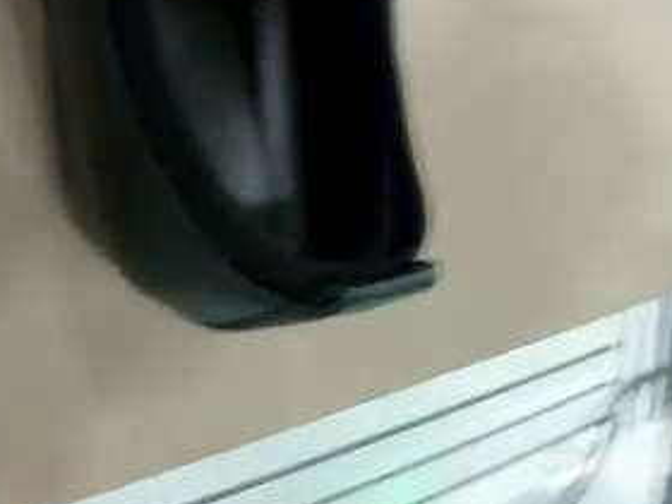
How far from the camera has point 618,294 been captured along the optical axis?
0.393 meters

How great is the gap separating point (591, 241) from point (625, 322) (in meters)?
0.294

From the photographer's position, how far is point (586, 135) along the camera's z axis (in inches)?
14.01

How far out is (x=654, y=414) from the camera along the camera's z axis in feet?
2.260

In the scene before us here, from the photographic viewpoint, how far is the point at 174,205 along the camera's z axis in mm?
162

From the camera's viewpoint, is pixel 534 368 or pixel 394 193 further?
pixel 534 368

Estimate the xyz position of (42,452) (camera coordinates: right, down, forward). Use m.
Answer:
(-0.086, 0.058, 0.241)

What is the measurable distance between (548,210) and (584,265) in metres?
0.039

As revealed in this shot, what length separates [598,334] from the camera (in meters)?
0.622

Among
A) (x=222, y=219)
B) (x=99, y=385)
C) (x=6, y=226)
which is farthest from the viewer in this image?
(x=99, y=385)

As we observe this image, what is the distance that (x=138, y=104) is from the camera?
0.154 m

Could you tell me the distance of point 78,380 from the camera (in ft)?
0.798

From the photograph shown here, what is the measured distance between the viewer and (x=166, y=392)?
0.861 feet

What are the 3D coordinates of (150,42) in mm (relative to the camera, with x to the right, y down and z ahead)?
(-32, -38, 149)

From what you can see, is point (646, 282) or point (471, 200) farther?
point (646, 282)

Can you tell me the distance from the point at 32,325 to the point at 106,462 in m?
0.052

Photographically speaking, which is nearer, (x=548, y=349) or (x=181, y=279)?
(x=181, y=279)

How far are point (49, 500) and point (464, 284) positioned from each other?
0.171 m

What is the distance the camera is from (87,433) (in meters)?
0.249

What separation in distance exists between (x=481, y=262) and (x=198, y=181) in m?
0.192

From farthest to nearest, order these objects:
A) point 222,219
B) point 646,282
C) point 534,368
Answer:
point 534,368, point 646,282, point 222,219

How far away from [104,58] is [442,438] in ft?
1.424

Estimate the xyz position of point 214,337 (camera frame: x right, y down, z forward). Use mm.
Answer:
(-38, 26, 269)
